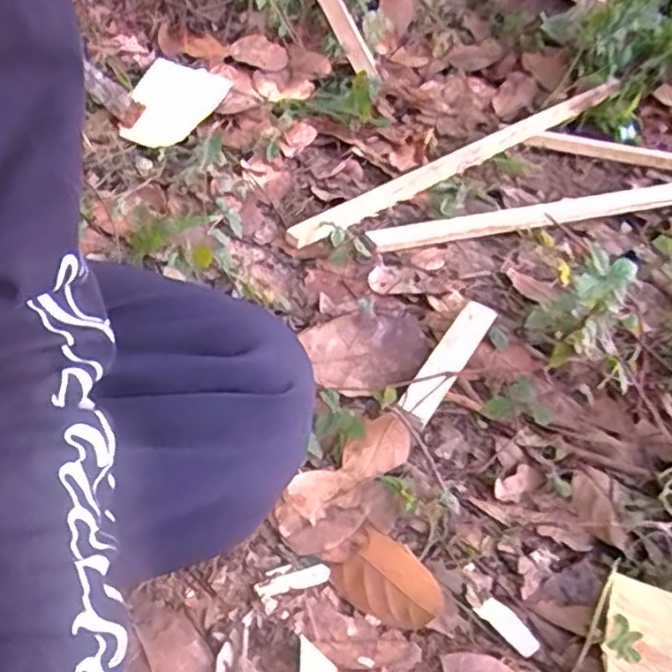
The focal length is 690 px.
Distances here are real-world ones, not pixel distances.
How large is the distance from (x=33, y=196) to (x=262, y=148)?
2.561ft

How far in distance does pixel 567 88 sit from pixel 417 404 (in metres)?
0.896

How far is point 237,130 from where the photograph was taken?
101.0 centimetres

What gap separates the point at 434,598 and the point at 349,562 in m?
0.065

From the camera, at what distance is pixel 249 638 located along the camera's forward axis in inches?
18.16

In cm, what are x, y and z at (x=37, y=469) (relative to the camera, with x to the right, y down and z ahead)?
(-10.2, 4.5, 22.0)

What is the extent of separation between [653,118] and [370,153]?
1.999 ft

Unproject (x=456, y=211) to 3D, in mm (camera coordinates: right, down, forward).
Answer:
(152, -160, 951)

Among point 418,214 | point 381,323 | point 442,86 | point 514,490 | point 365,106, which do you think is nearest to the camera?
point 514,490

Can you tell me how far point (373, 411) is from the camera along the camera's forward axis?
66.5cm

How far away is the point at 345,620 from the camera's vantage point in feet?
1.606

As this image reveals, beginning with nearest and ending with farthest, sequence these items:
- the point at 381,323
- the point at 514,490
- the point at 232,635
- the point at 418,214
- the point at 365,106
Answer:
the point at 232,635 < the point at 514,490 < the point at 381,323 < the point at 418,214 < the point at 365,106

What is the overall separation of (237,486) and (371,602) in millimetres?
212

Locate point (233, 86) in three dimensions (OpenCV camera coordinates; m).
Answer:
(-0.163, -0.386, 1.086)

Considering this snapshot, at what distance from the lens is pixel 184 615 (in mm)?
459

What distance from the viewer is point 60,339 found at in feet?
0.831

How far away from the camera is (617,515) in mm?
616

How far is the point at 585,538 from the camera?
0.598 metres

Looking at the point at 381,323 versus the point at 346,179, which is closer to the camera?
the point at 381,323

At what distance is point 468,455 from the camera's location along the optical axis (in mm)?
648

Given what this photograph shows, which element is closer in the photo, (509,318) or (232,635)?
(232,635)

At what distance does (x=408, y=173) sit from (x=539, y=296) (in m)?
0.260

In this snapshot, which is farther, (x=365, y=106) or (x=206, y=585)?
(x=365, y=106)
